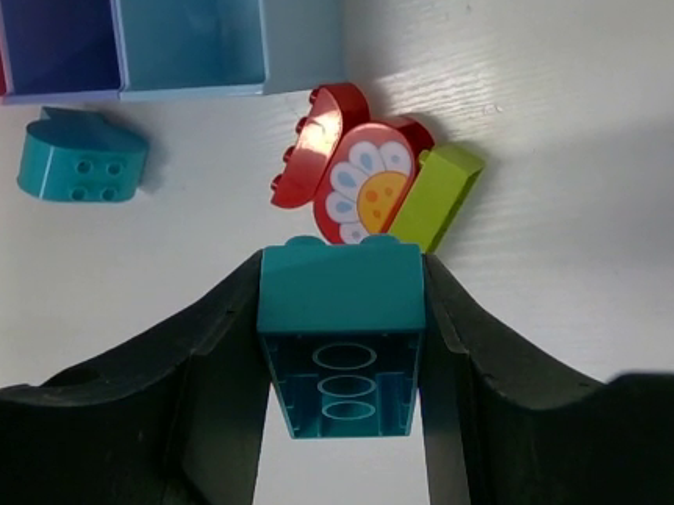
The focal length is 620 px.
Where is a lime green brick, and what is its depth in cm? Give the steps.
Location: (448, 175)
Opposite edges: (415, 184), (458, 209)
Apparent span = √((458 − 415)² + (209 − 184)²) = 50 px
Real span ≈ 2.1 cm
Distance = focal length × real span ÷ apparent span = 620 × 2.1 ÷ 50 = 26.0 cm
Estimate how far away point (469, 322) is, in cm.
9.9
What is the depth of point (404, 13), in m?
0.284
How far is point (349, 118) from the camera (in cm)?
27.8
